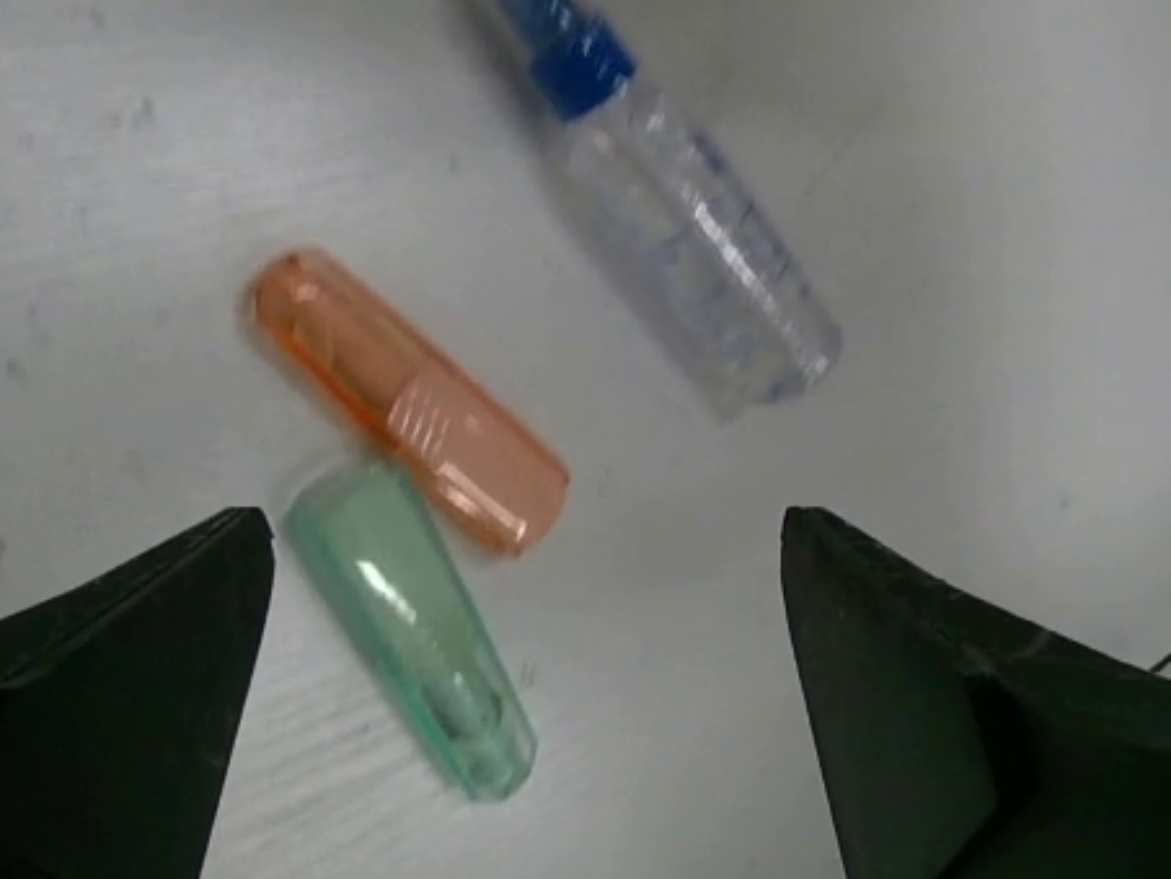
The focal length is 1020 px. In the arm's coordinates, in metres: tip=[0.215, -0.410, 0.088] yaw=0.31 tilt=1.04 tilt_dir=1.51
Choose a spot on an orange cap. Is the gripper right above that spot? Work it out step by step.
Orange cap: pixel (409, 402)
Going straight down, the gripper lands at: (349, 509)
Gap right in the image ~ 0.012 m
Gap up in the image ~ 0.022 m
Image right, in the arm's axes = (cos(yaw), sin(yaw)) = (cos(0.31), sin(0.31)) = (0.952, 0.305)
Image up, in the arm's axes = (-sin(yaw), cos(yaw)) = (-0.305, 0.952)
Move = gap right * image right + gap up * image up = 0.012 * (0.952, 0.305) + 0.022 * (-0.305, 0.952) = (0.005, 0.025) m
Target = tip + move = (0.215, -0.410) + (0.005, 0.025) = (0.220, -0.385) m
Length of the move = sqrt(0.005**2 + 0.025**2) = 0.025 m
Lined up (within 0.02 m)? 0.025 >= 0.02, so no
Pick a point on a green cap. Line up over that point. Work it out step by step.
Green cap: pixel (409, 626)
Going straight down, the gripper lands at: (349, 509)
Gap right in the image ~ 0.014 m
Gap up in the image ~ -0.025 m
Image right, in the arm's axes = (cos(yaw), sin(yaw)) = (cos(0.31), sin(0.31)) = (0.952, 0.305)
Image up, in the arm's axes = (-sin(yaw), cos(yaw)) = (-0.305, 0.952)
Move = gap right * image right + gap up * image up = 0.014 * (0.952, 0.305) + (-0.025) * (-0.305, 0.952) = (0.021, -0.020) m
Target = tip + move = (0.215, -0.410) + (0.021, -0.020) = (0.236, -0.430) m
Length of the move = sqrt(0.021**2 + (-0.020)**2) = 0.029 m
Lined up before moving (within 0.02 m)? 0.029 >= 0.02, so no
